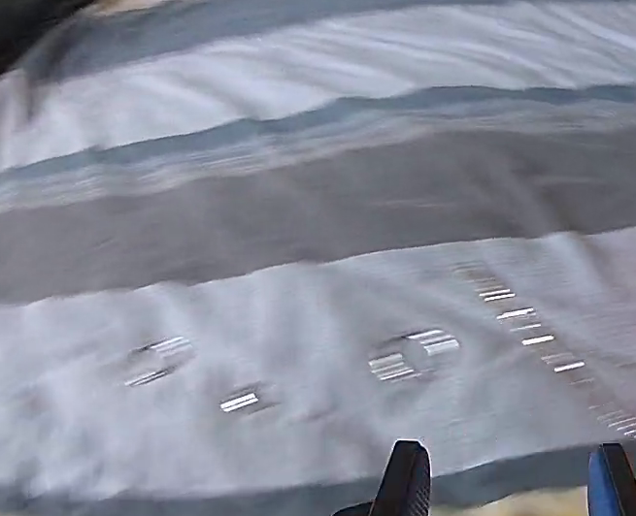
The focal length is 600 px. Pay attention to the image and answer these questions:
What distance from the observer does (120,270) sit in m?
0.500

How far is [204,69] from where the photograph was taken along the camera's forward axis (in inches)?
32.63

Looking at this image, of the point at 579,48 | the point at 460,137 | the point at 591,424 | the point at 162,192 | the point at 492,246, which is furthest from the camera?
the point at 579,48

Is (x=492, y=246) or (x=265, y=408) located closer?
(x=265, y=408)

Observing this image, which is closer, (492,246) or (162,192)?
(492,246)

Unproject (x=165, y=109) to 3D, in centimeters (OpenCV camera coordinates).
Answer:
(-20.6, -18.9, 74.8)

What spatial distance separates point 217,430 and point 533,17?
72.6 centimetres

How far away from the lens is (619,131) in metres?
0.513

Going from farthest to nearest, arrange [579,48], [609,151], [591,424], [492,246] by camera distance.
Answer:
[579,48], [609,151], [492,246], [591,424]

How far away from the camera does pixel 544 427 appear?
29.8 centimetres

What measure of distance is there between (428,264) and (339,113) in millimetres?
266

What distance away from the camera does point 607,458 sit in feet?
0.323

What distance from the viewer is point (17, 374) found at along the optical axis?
42.5 centimetres

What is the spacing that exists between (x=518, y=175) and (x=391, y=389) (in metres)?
0.234

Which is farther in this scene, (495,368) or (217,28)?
(217,28)

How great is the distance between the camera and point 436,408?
32.6 centimetres

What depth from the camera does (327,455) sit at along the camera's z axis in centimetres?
32.1

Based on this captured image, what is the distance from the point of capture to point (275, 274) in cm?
44.7

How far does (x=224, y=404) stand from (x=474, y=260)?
0.646ft

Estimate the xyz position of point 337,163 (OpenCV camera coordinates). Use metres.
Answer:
(0.016, -0.086, 0.547)

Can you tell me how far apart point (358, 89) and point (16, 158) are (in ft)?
1.575

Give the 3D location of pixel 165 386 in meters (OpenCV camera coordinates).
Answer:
(-0.105, 0.081, 0.386)

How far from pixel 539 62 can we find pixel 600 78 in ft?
0.268
